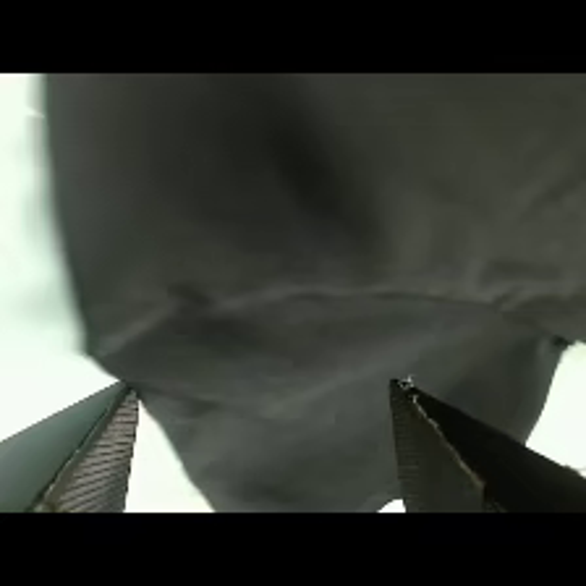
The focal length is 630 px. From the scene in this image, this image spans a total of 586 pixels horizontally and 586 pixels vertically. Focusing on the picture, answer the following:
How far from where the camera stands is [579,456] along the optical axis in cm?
44.9

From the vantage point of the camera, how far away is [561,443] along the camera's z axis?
16.15 inches

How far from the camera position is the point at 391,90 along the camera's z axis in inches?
6.31

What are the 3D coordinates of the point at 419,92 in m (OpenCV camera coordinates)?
(0.039, -0.055, 0.165)

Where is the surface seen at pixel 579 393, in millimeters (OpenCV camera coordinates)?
(178, 53, 365)

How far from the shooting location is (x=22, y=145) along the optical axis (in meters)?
0.127

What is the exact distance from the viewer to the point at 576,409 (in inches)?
14.97

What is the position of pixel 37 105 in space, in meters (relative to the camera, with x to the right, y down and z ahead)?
(-0.046, -0.039, 0.123)

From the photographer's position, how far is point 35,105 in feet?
0.403

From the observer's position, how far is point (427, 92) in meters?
0.167

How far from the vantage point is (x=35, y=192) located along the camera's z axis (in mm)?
134

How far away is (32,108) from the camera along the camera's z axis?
123 mm
